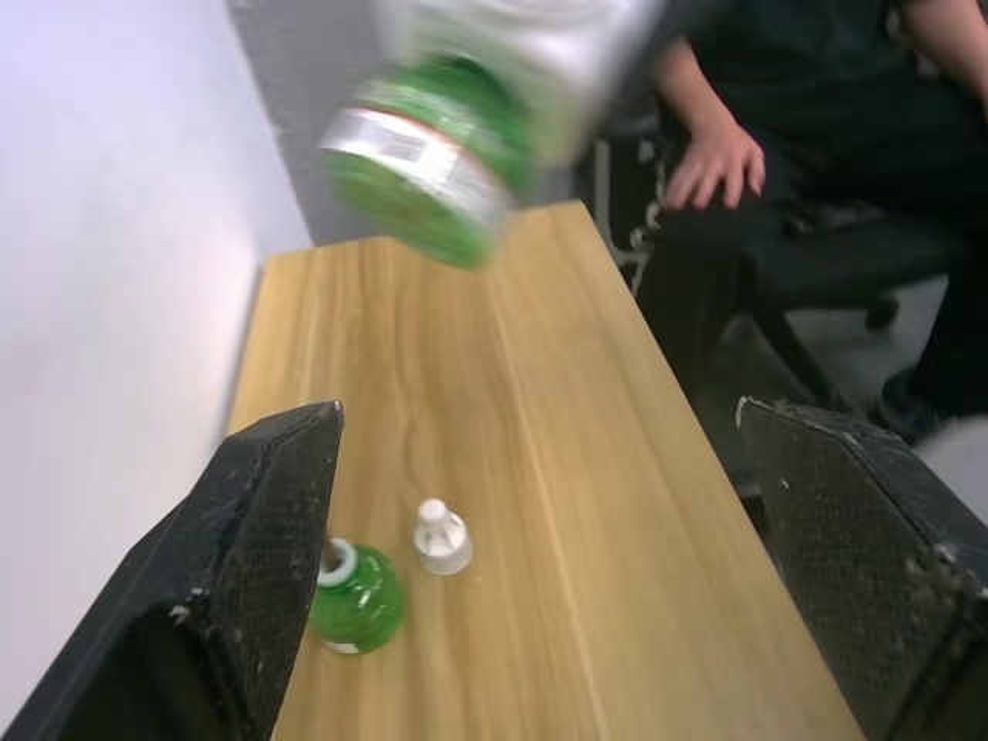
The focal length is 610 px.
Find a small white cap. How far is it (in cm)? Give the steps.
Position in the image: (442, 536)
Opposite edges: (415, 549), (465, 524)
Span in the image = sqrt((465 - 415)**2 + (549 - 524)**2) = 56 px
Real span ~ 2.7 cm
Distance from the camera = focal length * real span / span in the image = 610 * 2.7 / 56 = 29.4 cm
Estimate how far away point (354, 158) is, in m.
0.14
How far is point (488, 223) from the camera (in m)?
0.14
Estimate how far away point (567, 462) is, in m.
0.34
